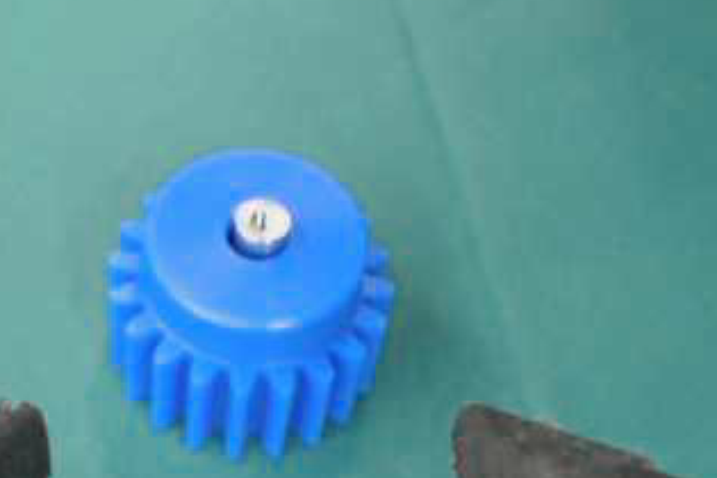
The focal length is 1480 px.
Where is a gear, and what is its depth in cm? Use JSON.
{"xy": [253, 308], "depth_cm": 31.0}
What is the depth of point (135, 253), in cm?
33.3
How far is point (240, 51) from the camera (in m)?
0.410
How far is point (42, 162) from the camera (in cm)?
38.3
